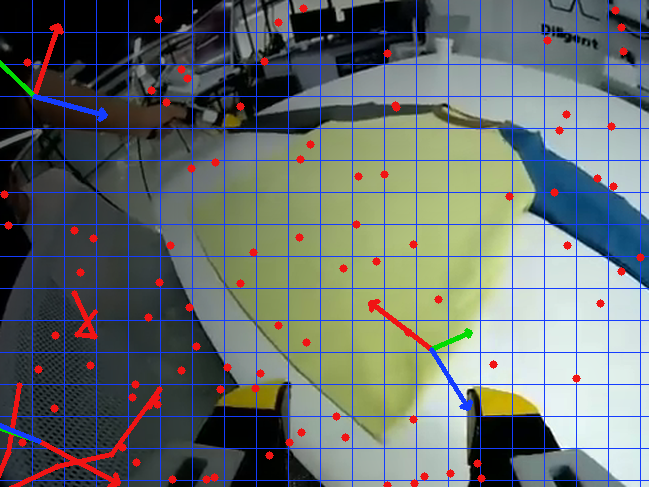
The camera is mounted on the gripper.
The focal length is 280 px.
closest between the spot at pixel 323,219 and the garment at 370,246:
The garment at 370,246.
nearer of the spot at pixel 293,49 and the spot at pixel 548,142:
The spot at pixel 548,142.
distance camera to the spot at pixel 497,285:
178 millimeters.
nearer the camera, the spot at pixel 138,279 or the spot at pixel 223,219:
The spot at pixel 138,279.
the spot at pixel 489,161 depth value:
283 millimeters.
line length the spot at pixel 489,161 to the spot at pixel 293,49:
2701 millimeters.
